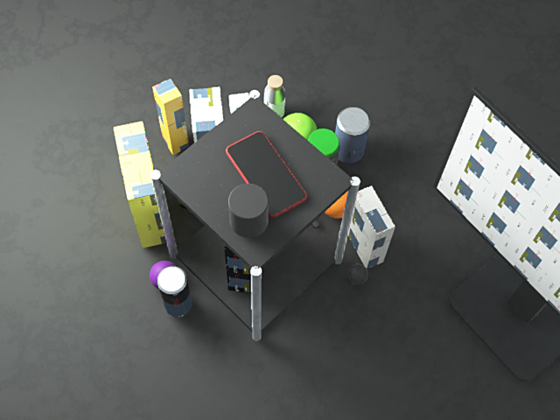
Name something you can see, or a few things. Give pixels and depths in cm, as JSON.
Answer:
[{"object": "cylinder", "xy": [248, 210], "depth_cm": 127.0}, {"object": "phone", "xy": [267, 172], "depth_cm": 136.9}]

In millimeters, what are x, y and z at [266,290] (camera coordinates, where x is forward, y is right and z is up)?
(1629, -26, -154)

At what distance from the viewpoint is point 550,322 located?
63.70 inches

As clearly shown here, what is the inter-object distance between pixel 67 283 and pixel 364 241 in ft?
1.900

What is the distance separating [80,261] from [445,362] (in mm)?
730

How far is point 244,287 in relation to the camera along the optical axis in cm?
160.0

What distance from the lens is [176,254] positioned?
1.654 meters

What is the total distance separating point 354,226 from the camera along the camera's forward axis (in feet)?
5.341

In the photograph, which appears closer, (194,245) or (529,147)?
(529,147)

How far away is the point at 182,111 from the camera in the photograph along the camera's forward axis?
5.429ft

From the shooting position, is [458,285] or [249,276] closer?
[249,276]

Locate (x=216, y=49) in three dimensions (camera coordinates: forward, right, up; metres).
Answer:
(1.894, -0.142, 0.359)

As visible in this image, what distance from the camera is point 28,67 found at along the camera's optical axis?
6.107 ft

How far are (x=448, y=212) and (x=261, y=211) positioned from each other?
0.590 m

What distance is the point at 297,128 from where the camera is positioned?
1.721m

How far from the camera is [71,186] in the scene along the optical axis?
173.5 centimetres

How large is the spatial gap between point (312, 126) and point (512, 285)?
0.508 m

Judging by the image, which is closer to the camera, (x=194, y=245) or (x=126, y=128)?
(x=126, y=128)
